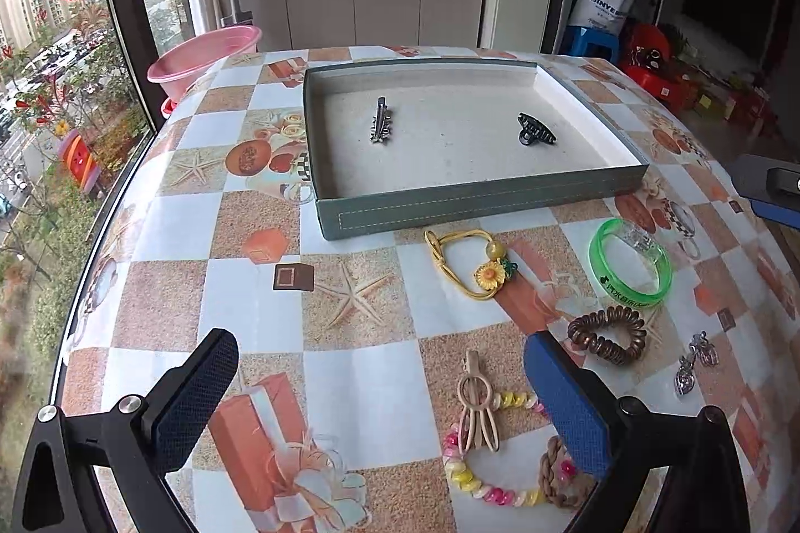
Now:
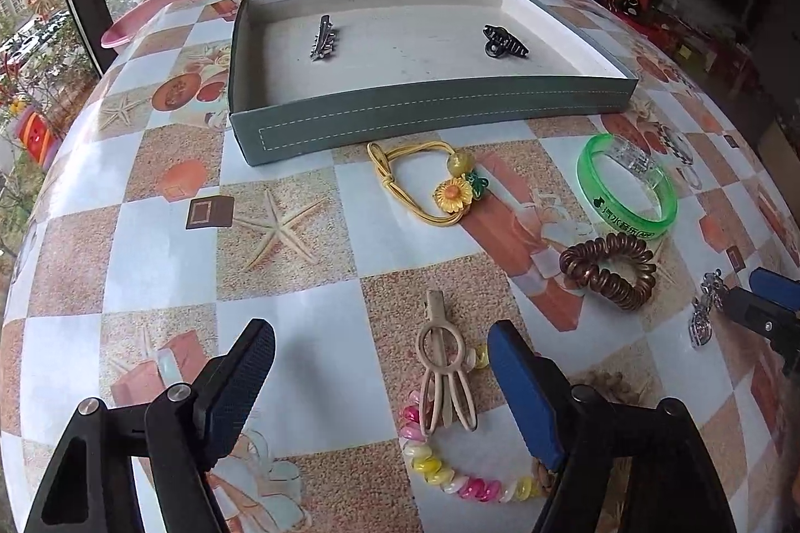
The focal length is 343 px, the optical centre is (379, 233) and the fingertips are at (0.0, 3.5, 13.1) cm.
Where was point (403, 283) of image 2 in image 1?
[450, 344]
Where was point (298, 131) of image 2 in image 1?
[370, 217]
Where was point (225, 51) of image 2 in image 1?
[290, 121]
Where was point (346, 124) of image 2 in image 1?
[408, 213]
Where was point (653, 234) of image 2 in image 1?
[648, 304]
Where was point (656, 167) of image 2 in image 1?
[657, 245]
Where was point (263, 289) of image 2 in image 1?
[341, 344]
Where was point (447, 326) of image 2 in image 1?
[480, 376]
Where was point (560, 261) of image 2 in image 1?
[568, 329]
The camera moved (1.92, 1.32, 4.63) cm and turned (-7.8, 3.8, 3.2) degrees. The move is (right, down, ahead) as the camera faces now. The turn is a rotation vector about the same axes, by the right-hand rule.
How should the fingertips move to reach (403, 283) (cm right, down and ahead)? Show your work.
Same point in image 1: (450, 344)
Lens distortion: too large to triangulate
Estimated depth ~ 14.0 cm
Right of the camera = (x - centre x) * depth / focal length = (403 - 379) * 14.0 / 343 = 1.0 cm
Down from the camera = (y - centre y) * depth / focal length = (283 - 233) * 14.0 / 343 = 2.0 cm
From the fingertips = (right, down, depth) - fingertips = (1.0, 2.0, 14.0) - (0.0, 3.5, 13.1) = (1.0, -1.5, 0.9) cm
Is that point where the fingertips would close? maybe
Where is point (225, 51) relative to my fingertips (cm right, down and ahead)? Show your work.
Same point in image 1: (290, 121)
Lens distortion: too large to triangulate
Estimated depth ~ 24.9 cm
Right of the camera ~ -13.5 cm
Down from the camera ~ -16.0 cm
From the fingertips = (right, down, depth) - fingertips = (-13.5, -16.0, 24.9) - (0.0, 3.5, 13.1) = (-13.5, -19.5, 11.8) cm
Is that point where the fingertips would close? no
